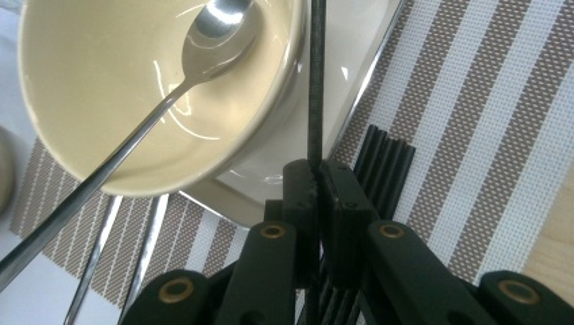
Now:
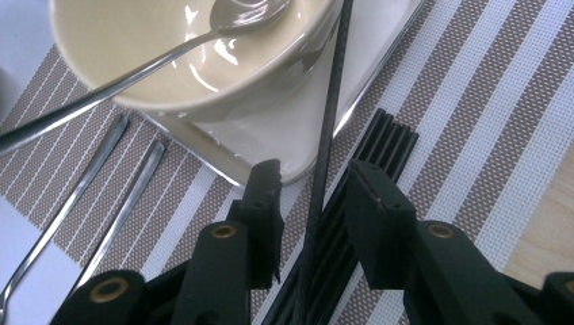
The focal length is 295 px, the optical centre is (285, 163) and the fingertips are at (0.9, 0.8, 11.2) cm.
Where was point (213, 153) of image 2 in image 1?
[213, 195]
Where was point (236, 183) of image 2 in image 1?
[239, 225]
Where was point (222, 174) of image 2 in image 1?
[225, 217]
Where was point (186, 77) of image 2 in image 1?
[174, 131]
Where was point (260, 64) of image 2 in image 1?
[243, 99]
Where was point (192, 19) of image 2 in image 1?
[165, 70]
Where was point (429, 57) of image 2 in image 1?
[418, 59]
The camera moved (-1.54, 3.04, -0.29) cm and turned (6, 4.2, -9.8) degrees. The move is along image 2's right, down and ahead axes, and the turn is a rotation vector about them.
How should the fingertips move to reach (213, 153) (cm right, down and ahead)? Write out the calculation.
Match in image 1: (213, 195)
Lens distortion: small
With the camera's turn undone = (213, 195) rotated by (-6, -4.2, 9.8) degrees = (181, 212)
Shift in y = 212 − 153 = 59 px
Pixels from centre = 212 − 163 = 49 px
Depth = (focal length × move down − pixels from centre × move ahead) / shift = (295 × 3.04 − 49 × (-0.29)) / 59 = (896.8 − (-14.21)) / 59 = 911.01 / 59 = 15.4 cm
Right of the camera = (x − centre x) × depth / focal length = (213 − 285) × 15.4 / 295 = -3.8 cm
Down from the camera = (y − centre y) × depth / focal length = (153 − 163) × 15.4 / 295 = -0.5 cm
From the fingertips = (right, down, depth) − fingertips = (-3.8, -0.5, 15.4) − (0.9, 0.8, 11.2) = (-4.7, -1.3, 4.2) cm
If I closed now, would that point be between the fingertips? no
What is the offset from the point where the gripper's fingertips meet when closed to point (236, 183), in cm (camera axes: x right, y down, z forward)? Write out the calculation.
Match in image 1: (239, 225)
Lens distortion: small
With the camera's turn undone = (239, 225) rotated by (-6, -4.2, 9.8) degrees = (202, 248)
Shift in y = 248 − 183 = 65 px
Pixels from centre = 248 − 163 = 85 px
Depth = (focal length × move down − pixels from centre × move ahead) / shift = (295 × 3.04 − 85 × (-0.29)) / 65 = (896.8 − (-24.65)) / 65 = 921.45 / 65 = 14.2 cm
Right of the camera = (x − centre x) × depth / focal length = (236 − 285) × 14.2 / 295 = -2.4 cm
Down from the camera = (y − centre y) × depth / focal length = (183 − 163) × 14.2 / 295 = 1.0 cm
From the fingertips = (right, down, depth) − fingertips = (-2.4, 1.0, 14.2) − (0.9, 0.8, 11.2) = (-3.3, 0.2, 3.0) cm
If I closed now, would that point be between the fingertips? no
